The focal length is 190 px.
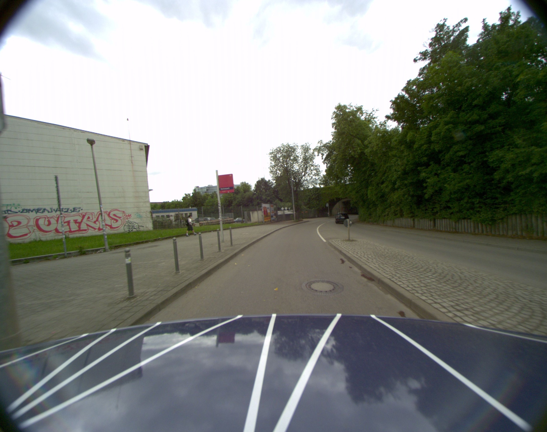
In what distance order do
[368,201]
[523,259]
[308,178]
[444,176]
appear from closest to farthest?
[523,259], [444,176], [368,201], [308,178]

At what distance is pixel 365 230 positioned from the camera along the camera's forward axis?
1699 centimetres

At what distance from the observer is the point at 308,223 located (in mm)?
29342

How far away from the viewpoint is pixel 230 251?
8.38m

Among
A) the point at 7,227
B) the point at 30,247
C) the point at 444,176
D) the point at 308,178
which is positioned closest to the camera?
the point at 444,176

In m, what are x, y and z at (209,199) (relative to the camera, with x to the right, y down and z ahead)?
(-23.86, -6.67, 70.12)

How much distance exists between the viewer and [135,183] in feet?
60.2

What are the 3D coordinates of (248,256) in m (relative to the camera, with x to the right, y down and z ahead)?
(-1.05, 1.57, 7.89)

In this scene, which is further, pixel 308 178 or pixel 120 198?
pixel 308 178

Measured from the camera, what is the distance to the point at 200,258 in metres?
7.28

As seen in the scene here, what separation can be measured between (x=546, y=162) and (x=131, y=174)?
25.8m

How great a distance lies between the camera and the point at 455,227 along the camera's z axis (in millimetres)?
11567

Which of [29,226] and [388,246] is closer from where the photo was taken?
[388,246]

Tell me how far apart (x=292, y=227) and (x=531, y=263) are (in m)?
18.4

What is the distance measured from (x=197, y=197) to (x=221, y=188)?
71.6 meters

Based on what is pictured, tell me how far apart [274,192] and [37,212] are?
42.6m

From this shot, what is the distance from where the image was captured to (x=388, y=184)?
16845 mm

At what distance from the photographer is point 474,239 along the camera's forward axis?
369 inches

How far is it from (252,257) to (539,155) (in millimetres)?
10786

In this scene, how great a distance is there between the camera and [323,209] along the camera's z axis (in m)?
53.8

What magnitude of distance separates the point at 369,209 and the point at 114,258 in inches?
1019

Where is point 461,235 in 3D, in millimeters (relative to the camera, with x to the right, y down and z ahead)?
(10498, 957, 10765)
